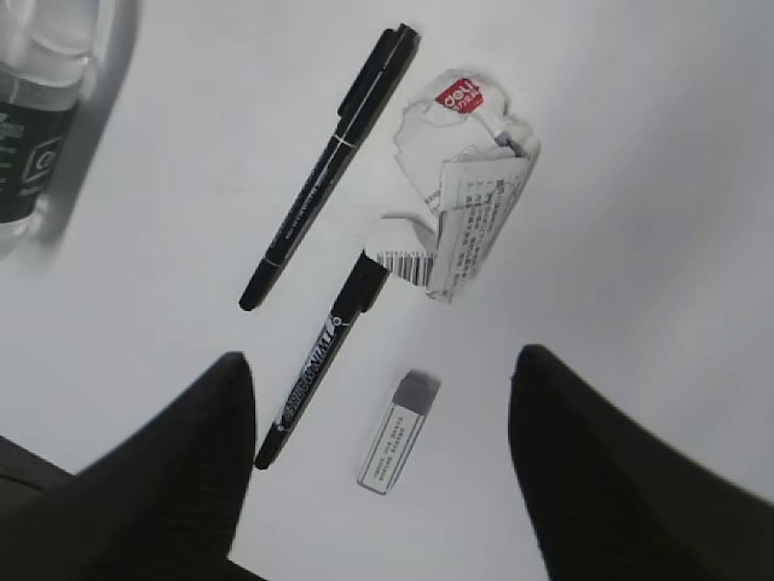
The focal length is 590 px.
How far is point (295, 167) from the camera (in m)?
0.254
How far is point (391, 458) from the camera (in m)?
0.271
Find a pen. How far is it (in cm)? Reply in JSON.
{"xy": [391, 57], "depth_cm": 22.8}
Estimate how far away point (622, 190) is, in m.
0.232
